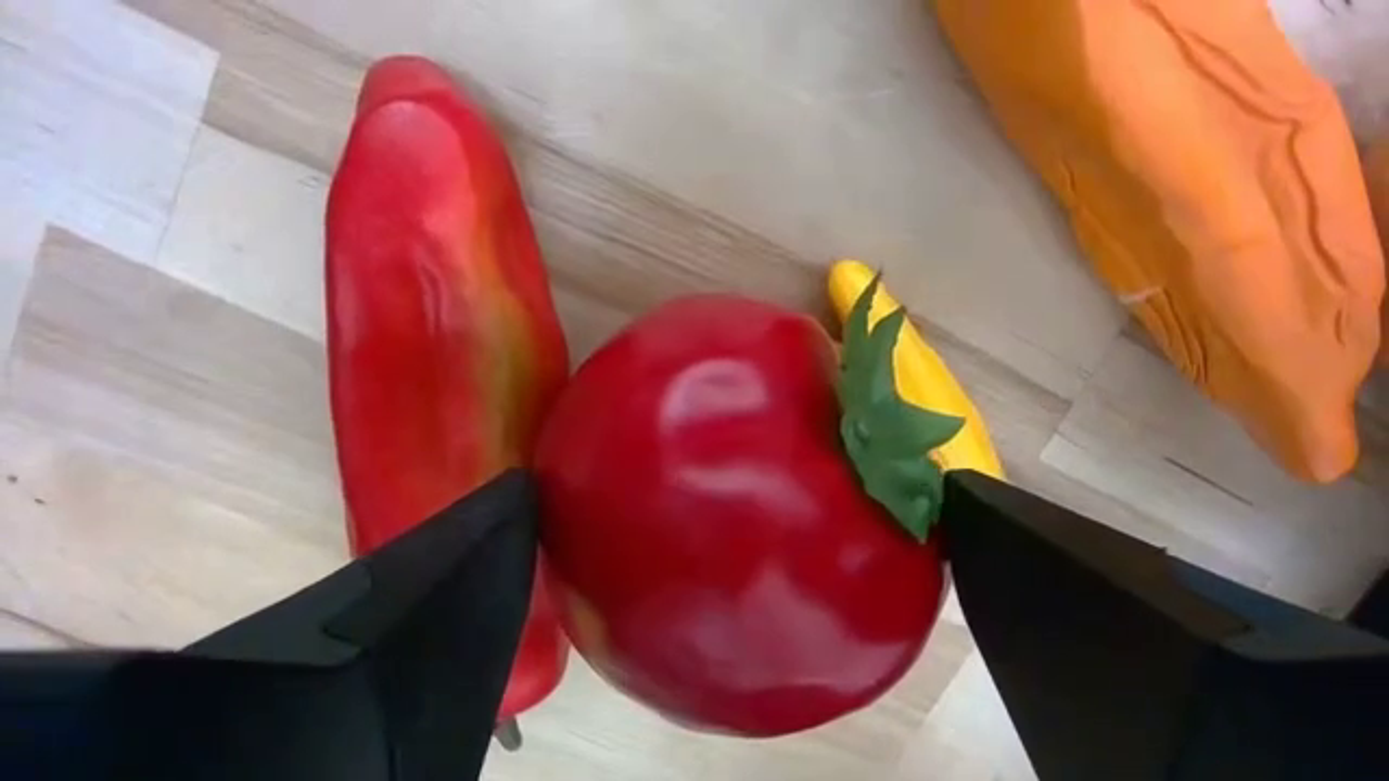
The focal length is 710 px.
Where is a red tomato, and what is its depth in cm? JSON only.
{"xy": [728, 541], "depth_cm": 9.0}
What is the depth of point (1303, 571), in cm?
16.1
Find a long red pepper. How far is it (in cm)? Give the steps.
Position in the image: (435, 326)
Edges: (327, 313), (547, 283)
Apparent size = √((547 - 327)² + (313 - 283)²) = 222 px
Actual size ≈ 3.6 cm
Depth = focal length · actual size / apparent size = 710 · 3.6 / 222 = 11.5 cm
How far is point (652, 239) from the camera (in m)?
0.140
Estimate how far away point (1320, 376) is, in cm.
11.7
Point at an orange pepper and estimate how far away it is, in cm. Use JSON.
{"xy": [1175, 218], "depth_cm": 11.4}
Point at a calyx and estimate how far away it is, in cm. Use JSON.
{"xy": [888, 424], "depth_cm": 9.6}
